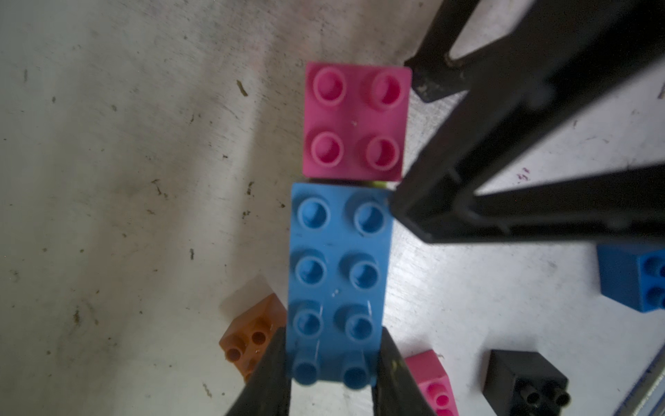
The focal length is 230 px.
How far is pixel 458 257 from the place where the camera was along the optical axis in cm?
13.7

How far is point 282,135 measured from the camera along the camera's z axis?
126mm

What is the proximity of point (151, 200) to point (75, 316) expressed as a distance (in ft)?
0.284

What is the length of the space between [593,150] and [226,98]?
202 millimetres

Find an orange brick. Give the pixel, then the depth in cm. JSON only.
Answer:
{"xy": [248, 335], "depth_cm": 12.2}

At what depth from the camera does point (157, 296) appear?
0.139 meters

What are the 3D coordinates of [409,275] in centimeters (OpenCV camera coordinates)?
(4.7, 3.7, 13.8)

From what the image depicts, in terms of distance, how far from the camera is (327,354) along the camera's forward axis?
0.081m

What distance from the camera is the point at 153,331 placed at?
0.143 metres

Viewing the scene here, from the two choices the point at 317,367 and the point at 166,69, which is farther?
the point at 166,69

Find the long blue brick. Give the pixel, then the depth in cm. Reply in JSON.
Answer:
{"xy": [338, 266], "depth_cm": 7.7}

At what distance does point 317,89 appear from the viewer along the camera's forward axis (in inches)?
2.63

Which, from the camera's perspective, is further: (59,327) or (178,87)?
(59,327)

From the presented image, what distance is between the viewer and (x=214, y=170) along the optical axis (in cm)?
12.8

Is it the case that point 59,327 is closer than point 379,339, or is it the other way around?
point 379,339

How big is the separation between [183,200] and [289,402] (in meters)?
0.108

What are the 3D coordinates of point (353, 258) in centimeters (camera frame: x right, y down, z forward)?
(0.8, 1.6, 7.7)

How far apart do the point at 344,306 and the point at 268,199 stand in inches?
2.92

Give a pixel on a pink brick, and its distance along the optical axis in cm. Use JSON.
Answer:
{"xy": [356, 120], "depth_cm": 6.9}

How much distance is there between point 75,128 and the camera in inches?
4.90
